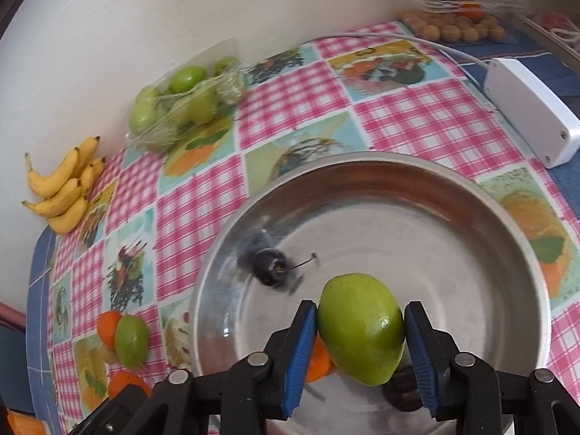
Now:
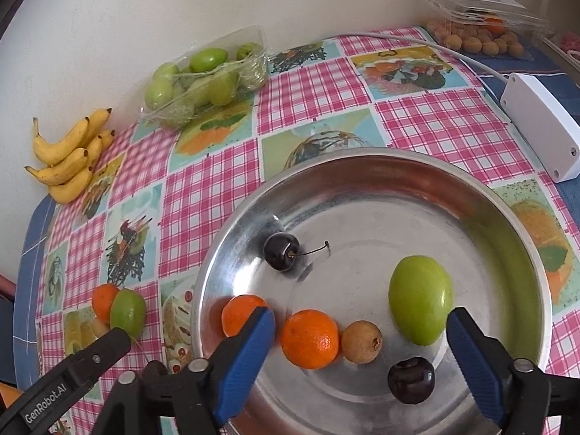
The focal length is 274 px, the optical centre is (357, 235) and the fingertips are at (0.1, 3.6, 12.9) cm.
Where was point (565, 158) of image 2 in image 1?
[556, 142]
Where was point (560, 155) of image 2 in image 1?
[550, 140]
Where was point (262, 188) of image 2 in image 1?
[246, 205]
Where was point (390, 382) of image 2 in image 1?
[386, 391]
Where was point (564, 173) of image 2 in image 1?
[555, 158]
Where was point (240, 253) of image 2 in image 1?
[231, 271]
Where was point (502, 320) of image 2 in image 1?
[499, 319]
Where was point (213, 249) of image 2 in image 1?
[203, 269]
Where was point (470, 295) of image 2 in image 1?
[463, 297]
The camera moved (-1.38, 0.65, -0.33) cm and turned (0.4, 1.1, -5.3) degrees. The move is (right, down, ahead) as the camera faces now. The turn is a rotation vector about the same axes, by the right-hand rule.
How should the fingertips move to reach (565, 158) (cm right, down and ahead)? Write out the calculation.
Same point in image 1: (556, 142)
Lens distortion: too large to triangulate
Depth ≈ 18.0 cm
Right of the camera ≈ 18.1 cm
Down from the camera ≈ -6.7 cm
From the fingertips = (right, down, depth) − fingertips = (18.1, -6.7, 18.0) − (0.1, 3.6, 12.9) = (18.0, -10.3, 5.1) cm
Between the fingers? no
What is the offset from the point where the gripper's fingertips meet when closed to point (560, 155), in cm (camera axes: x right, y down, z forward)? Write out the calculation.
Same point in image 1: (550, 140)
Lens distortion: too large to triangulate
Depth ≈ 18.6 cm
Right of the camera ≈ 18.0 cm
Down from the camera ≈ -7.1 cm
From the fingertips = (right, down, depth) − fingertips = (18.0, -7.1, 18.6) − (0.1, 3.6, 12.9) = (17.9, -10.7, 5.7) cm
Between the fingers? no
